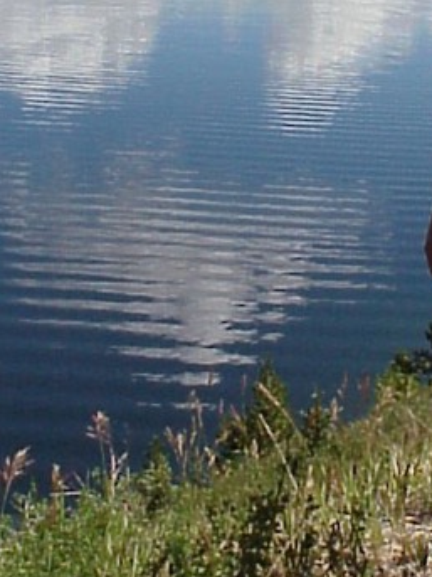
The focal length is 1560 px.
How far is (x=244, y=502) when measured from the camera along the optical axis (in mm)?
4858

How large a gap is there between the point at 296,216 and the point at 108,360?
8241 mm

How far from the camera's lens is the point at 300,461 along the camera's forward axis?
561cm

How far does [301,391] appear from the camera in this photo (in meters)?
23.6

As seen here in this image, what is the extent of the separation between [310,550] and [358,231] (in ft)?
89.6

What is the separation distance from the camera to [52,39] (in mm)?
52568

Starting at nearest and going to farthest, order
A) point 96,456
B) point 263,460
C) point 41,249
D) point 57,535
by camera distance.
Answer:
point 57,535
point 263,460
point 96,456
point 41,249

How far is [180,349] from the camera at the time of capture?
2565 centimetres

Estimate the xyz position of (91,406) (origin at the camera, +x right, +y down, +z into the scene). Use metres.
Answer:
(-1.84, 1.74, 23.82)

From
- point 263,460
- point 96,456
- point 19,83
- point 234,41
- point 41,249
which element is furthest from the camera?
point 234,41

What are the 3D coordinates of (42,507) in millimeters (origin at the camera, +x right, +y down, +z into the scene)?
(-550, 694, 5149)

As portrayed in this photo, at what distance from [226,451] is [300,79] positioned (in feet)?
123

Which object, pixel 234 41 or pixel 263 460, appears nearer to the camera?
pixel 263 460

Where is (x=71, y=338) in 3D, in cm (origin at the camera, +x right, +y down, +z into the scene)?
(-234, 80, 2588)

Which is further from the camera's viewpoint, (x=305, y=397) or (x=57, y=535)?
(x=305, y=397)

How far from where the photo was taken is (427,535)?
15.8ft

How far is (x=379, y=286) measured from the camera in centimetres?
2861

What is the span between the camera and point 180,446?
16.8ft

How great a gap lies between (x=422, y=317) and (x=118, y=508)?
22.4 meters

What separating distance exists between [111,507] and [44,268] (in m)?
24.0

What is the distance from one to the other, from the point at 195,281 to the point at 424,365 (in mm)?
7062

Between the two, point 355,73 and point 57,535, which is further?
point 355,73

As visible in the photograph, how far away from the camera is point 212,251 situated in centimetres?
2989
